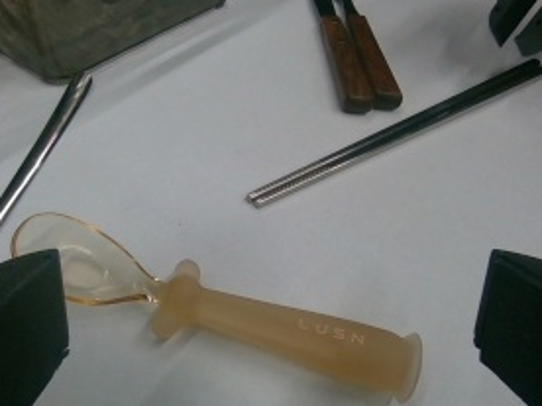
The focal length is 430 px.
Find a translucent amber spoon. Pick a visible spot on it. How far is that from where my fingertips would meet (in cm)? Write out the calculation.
Where the fingertips would meet: pixel (268, 263), depth ≈ 11.4 cm
Translucent amber spoon: pixel (354, 352), depth ≈ 12.4 cm
Forward = object depth − fingertip depth = 12.4 − 11.4 = 1.0 cm
Right of the fingertips ≈ 2.6 cm
Down from the fingertips ≈ 2.6 cm
Straight-line distance = √(forward² + right² + down²) = √(1.0² + 2.6² + 2.6²) = 3.8 cm
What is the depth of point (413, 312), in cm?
15.4
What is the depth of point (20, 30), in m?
0.200
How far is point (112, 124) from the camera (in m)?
0.200
